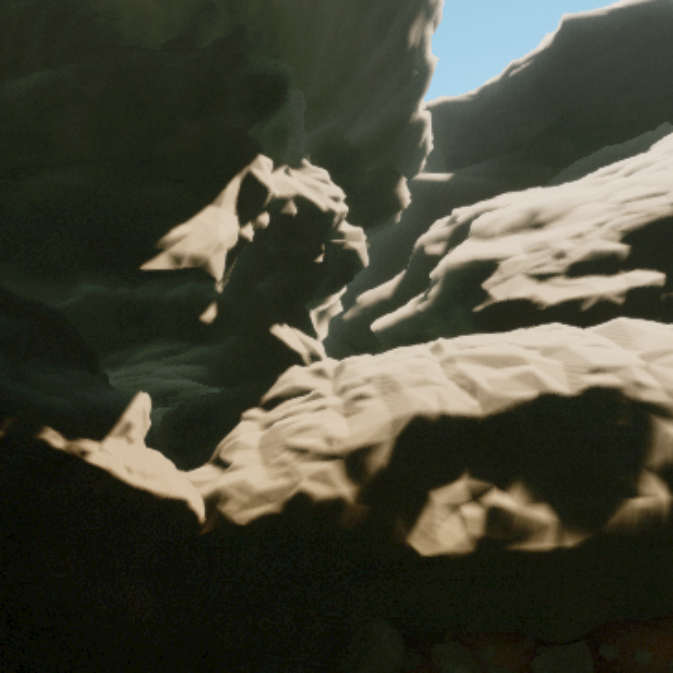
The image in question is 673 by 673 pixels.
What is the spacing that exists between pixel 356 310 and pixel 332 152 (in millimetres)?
8839

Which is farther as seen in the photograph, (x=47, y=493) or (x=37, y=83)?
(x=37, y=83)

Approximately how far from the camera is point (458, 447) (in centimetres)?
1248

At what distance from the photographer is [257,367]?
17428 millimetres

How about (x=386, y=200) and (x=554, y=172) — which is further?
(x=554, y=172)

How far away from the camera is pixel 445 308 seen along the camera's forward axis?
22931 mm

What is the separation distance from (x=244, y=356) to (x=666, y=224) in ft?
46.4

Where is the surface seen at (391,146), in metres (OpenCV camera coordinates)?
(2.94, -10.23, 33.64)

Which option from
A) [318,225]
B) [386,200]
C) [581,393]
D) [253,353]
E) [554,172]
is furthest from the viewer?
[554,172]

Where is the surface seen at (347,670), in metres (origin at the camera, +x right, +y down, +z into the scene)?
(0.20, 6.46, 10.84)

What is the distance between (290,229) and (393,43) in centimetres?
1626

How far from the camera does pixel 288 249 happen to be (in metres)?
18.6

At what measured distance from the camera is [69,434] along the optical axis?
10.1 meters

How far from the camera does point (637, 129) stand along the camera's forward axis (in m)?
46.5

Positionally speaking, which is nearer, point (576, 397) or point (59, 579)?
point (59, 579)

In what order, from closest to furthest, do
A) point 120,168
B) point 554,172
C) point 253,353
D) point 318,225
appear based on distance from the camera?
point 120,168
point 253,353
point 318,225
point 554,172

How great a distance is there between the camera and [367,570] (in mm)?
10960

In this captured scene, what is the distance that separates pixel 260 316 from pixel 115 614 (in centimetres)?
897

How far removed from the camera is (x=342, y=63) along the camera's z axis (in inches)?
1074

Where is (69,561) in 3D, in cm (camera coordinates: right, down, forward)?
(-499, 420, 1043)

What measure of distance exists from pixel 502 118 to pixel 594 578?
46.8m

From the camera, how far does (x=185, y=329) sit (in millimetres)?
14925

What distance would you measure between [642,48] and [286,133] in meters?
39.5
